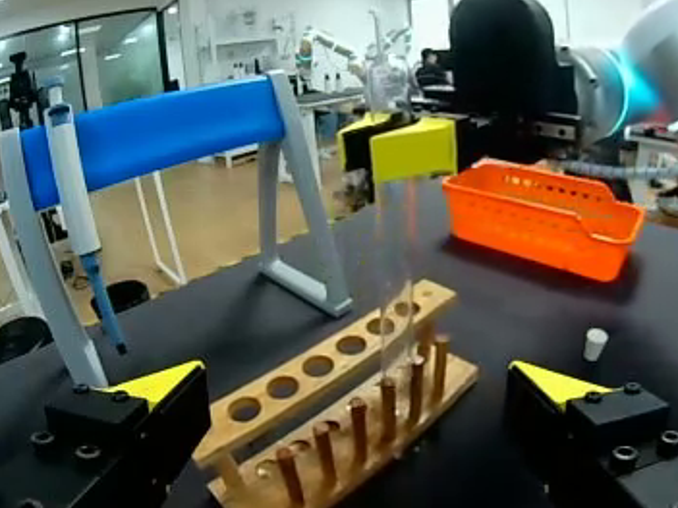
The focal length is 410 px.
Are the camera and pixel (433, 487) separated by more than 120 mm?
Yes.
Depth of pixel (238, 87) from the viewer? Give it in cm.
37.9 cm.
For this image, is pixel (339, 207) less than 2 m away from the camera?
No.
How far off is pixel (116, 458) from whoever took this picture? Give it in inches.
2.4 in.
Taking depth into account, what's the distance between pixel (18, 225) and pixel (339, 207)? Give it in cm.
273.4 cm.
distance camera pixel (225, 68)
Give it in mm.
4385 mm.
